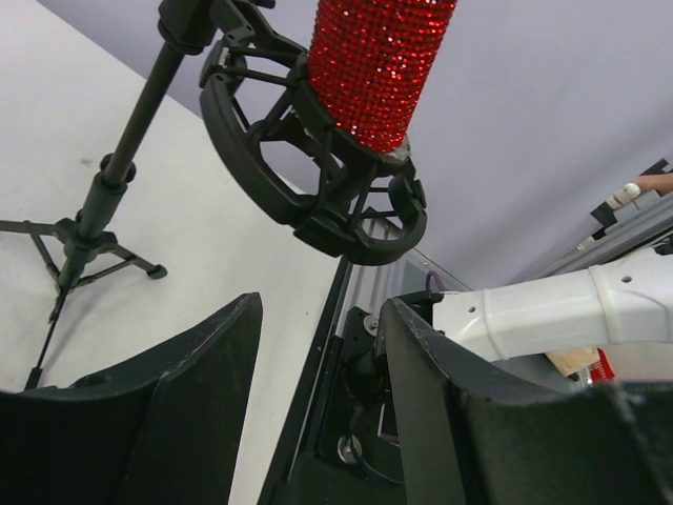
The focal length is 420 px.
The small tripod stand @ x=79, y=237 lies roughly 9 in from the fingertips.
